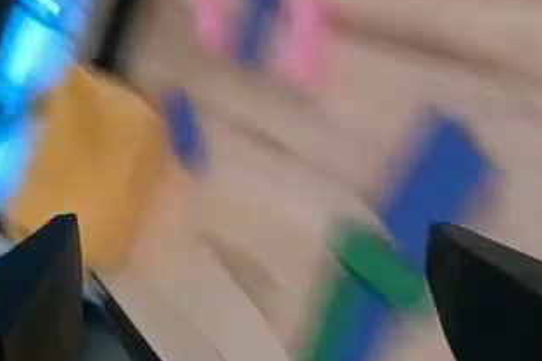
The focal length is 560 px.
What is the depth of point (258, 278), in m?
0.44
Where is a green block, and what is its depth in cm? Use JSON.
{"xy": [370, 258], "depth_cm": 34.5}
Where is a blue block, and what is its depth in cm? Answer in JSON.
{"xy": [446, 173], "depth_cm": 33.1}
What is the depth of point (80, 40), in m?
0.76
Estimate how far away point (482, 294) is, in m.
0.09
